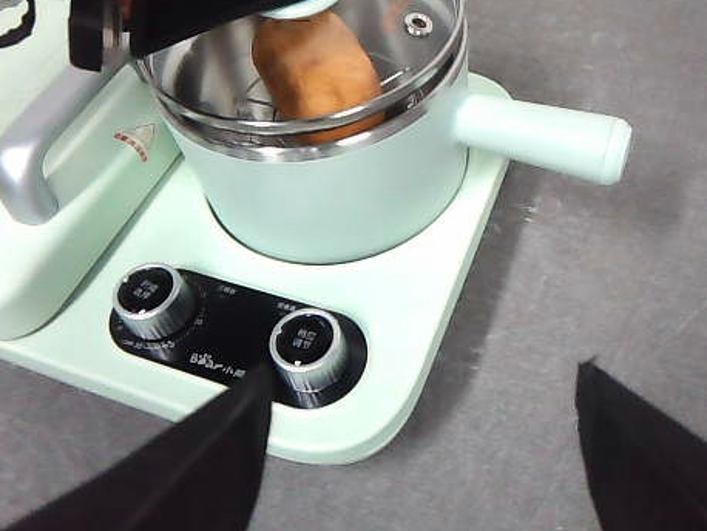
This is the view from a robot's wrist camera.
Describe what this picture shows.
A mint-green countertop appliance with two knobs stands on a grey surface, with an orange-brown potato-like item in its metal-lined pot and dark gripper fingers at the bottom edge.
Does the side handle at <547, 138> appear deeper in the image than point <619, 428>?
yes
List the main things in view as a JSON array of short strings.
["mint-green pot with a handle", "orange-brown potato-like item", "mint-green appliance base", "two control knobs", "black control panel", "silver-grey handle", "black gripper fingers", "grey surface"]
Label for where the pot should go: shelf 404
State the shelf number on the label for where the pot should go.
Shelf 404
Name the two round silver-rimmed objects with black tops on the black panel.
They are control knobs.
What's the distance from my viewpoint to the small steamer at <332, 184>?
31.7 cm
